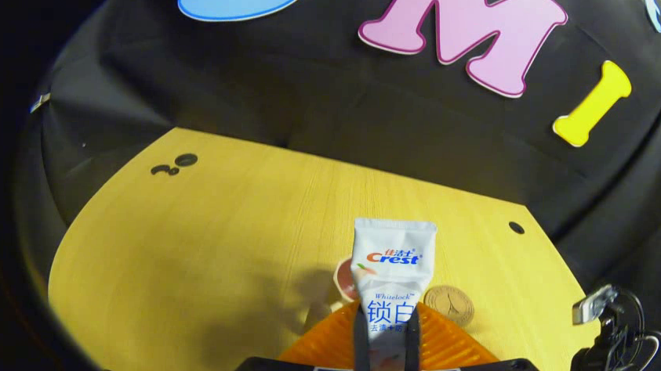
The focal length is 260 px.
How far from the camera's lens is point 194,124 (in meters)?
0.55

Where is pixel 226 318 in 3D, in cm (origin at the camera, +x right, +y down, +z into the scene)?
(-14.4, 18.3, 25.7)

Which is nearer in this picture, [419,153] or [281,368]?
[281,368]

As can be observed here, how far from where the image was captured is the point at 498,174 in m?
0.54

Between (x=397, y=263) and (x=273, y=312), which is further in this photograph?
(x=273, y=312)

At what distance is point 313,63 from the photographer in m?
0.41

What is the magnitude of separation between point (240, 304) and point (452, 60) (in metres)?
0.55

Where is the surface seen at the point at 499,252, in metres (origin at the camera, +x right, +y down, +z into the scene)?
(0.357, 0.167, 0.432)

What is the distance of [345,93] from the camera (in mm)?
454

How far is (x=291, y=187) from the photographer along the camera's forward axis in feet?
1.65

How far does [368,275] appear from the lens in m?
0.12

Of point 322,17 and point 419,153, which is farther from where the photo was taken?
point 419,153

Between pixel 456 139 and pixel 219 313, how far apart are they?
57.1 centimetres

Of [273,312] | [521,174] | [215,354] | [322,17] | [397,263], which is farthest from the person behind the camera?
[521,174]

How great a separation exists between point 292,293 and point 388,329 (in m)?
0.24

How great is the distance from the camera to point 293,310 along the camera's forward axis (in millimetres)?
290

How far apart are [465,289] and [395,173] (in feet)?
1.17

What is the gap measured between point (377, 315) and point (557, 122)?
0.63 meters

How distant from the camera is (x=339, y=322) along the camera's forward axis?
0.11 meters

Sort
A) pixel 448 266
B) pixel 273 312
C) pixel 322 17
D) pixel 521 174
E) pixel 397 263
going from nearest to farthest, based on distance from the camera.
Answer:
pixel 397 263
pixel 273 312
pixel 322 17
pixel 448 266
pixel 521 174

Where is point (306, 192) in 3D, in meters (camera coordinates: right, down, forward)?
(-0.049, 0.016, 0.498)

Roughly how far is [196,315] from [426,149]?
563 mm

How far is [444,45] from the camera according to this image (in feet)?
1.13
